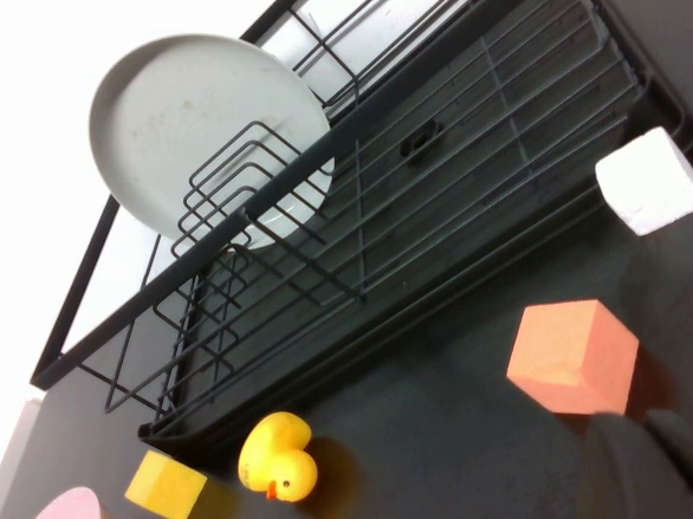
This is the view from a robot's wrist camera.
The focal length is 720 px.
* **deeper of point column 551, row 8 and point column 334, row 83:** Point column 334, row 83
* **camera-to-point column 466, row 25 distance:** 32.3cm
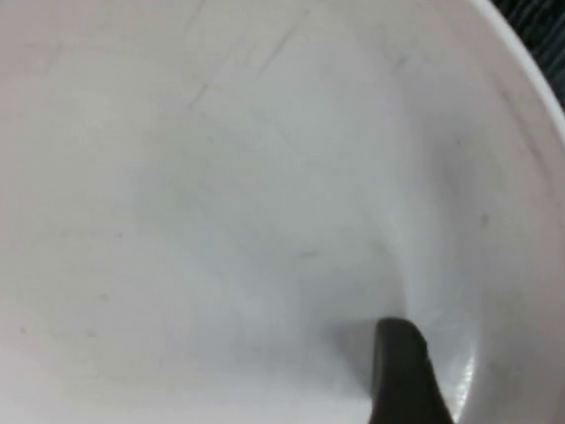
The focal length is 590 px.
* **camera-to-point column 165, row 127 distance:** 12.4cm
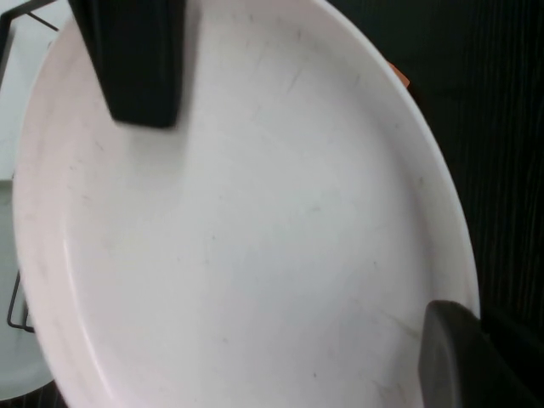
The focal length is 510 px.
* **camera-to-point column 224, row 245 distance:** 18.5cm
